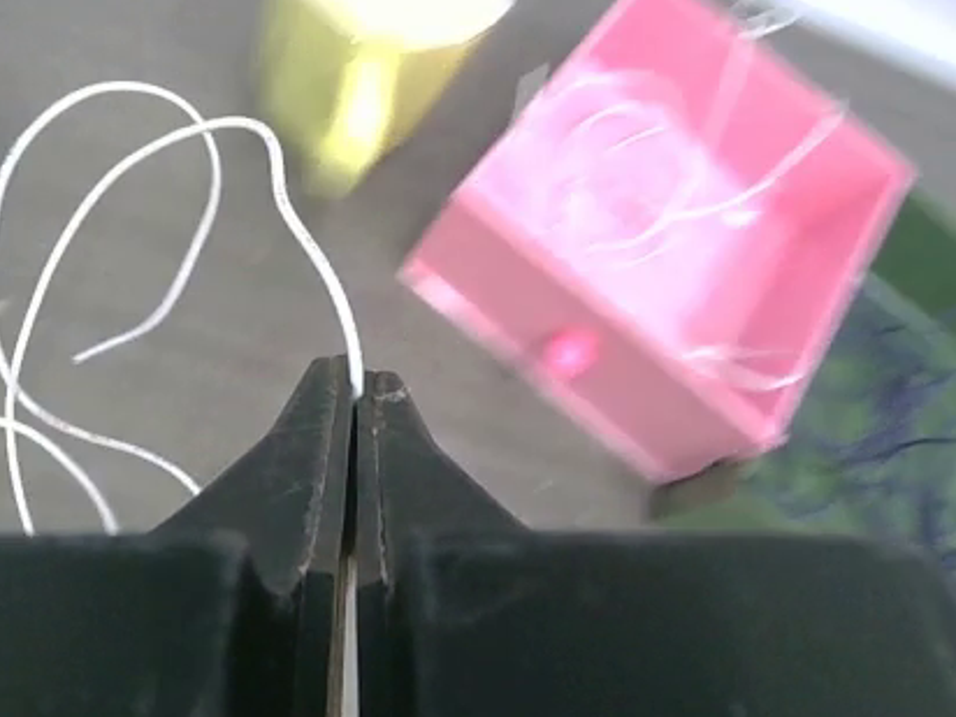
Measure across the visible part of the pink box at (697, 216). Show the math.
Real size ≈ 18.4 cm
Opposite edges: (552, 399), (806, 82)
Apparent size = √((806 - 552)² + (399 - 82)²) = 406 px
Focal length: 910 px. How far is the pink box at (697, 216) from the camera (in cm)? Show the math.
Depth = focal length × real size / apparent size = 910 × 18.4 / 406 = 41.2 cm
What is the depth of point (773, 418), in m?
0.337
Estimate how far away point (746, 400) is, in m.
0.367
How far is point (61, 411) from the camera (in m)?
0.335
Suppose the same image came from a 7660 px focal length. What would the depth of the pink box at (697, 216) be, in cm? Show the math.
Depth = focal length × real size / apparent size = 7660 × 18.4 / 406 = 347.2 cm
